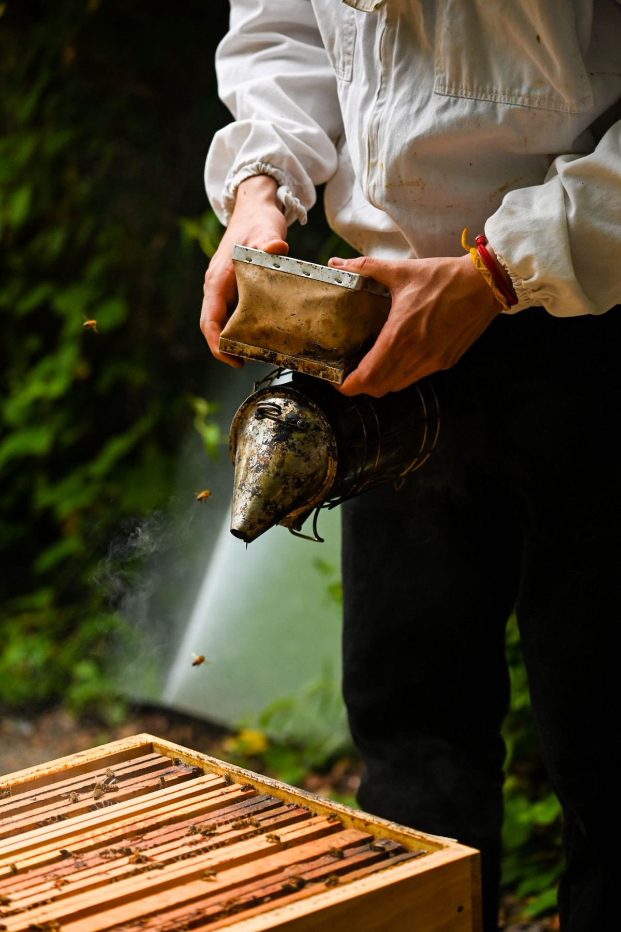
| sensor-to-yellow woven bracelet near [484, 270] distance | 1.23 m |
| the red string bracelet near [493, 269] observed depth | 1.23 m |
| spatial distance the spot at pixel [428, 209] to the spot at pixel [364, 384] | 0.18 m |
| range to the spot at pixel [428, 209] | 1.32 m |
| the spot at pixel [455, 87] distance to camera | 1.27 m |
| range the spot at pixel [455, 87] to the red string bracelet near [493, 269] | 0.16 m |
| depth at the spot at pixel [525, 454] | 1.32 m |
